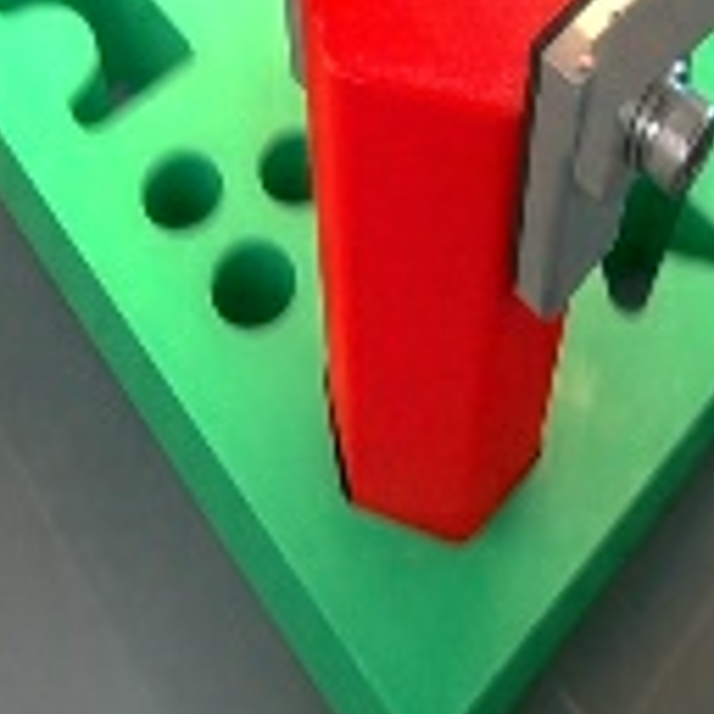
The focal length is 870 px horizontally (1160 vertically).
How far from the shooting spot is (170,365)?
0.208 m

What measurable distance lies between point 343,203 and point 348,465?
0.059 meters

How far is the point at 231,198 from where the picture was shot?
0.755ft

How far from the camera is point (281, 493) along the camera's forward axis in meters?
0.194

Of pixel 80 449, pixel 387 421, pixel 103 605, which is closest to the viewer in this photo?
pixel 387 421

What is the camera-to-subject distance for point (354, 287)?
0.145m

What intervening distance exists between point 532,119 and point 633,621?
0.477 feet

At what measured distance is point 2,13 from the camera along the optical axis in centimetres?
27.1

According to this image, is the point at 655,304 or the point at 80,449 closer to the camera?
the point at 655,304

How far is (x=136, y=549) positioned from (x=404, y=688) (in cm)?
9.6

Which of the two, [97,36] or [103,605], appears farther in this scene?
[97,36]

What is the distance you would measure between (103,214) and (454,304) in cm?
12.2

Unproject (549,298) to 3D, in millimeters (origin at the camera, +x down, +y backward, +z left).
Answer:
(-7, -132, -30)

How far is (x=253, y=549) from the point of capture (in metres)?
0.211

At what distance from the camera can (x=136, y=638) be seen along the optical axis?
9.05 inches

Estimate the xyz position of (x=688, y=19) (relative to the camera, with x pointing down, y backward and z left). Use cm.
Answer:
(-3.0, -10.0, -3.9)

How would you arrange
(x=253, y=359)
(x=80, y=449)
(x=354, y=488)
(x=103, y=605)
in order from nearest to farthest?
(x=354, y=488), (x=253, y=359), (x=103, y=605), (x=80, y=449)

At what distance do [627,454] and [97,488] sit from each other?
0.475 ft

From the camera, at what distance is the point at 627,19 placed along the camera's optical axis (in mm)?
105

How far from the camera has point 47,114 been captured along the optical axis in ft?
0.801

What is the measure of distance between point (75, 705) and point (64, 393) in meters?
0.072

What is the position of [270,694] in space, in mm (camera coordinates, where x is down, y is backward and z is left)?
(64, -223, 22)

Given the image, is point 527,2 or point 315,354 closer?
point 527,2
